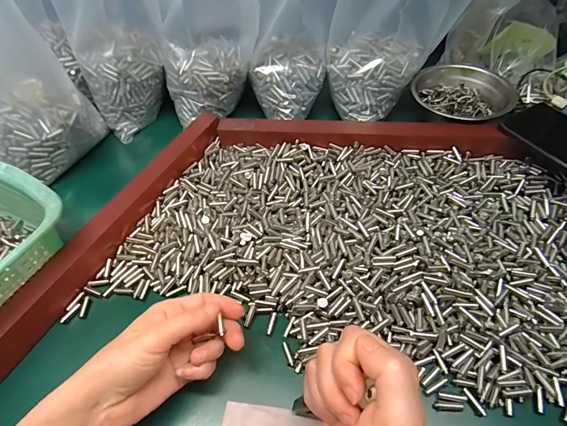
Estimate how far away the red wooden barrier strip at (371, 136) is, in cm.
44.7
